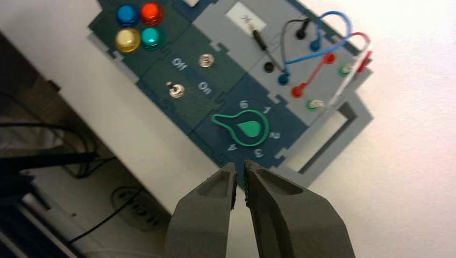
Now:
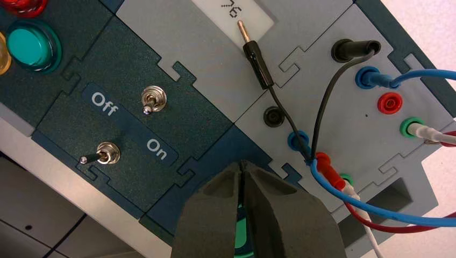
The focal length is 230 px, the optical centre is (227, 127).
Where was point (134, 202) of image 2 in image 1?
[187, 122]
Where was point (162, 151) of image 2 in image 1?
[208, 89]
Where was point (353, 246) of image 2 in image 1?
[327, 152]
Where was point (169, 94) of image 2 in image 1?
[214, 58]
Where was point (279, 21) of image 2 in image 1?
[269, 23]
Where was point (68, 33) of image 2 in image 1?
[168, 31]
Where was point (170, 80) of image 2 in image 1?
[215, 51]
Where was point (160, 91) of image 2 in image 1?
[210, 56]
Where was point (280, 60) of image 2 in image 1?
[271, 39]
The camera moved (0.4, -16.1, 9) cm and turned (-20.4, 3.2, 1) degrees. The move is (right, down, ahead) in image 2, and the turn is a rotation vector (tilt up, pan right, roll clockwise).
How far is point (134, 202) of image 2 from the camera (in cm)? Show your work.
In image 1: (187, 122)
Lens distortion: small
With the camera's turn undone = (187, 122) rotated by (20.4, -3.2, -1) degrees = (169, 36)
Disparity in y = 36 − 202 = -166 px
Pixels from centre = 36 − 127 = -91 px
Depth = (focal length × move down − pixels from centre × move ahead) / disparity = (230 × (-16.1) − (-91) × 9) / (-166) = (-3703 − (-819)) / (-166) = -2884 / (-166) = 17.4 cm
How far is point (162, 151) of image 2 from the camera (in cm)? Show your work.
In image 1: (208, 89)
Lens distortion: small
With the camera's turn undone = (208, 89) rotated by (20.4, -3.2, -1) degrees = (190, -5)
Disparity in y = -5 − 151 = -156 px
Pixels from centre = -5 − 127 = -132 px
Depth = (focal length × move down − pixels from centre × move ahead) / disparity = (230 × (-16.1) − (-132) × 9) / (-156) = (-3703 − (-1188)) / (-156) = -2515 / (-156) = 16.1 cm
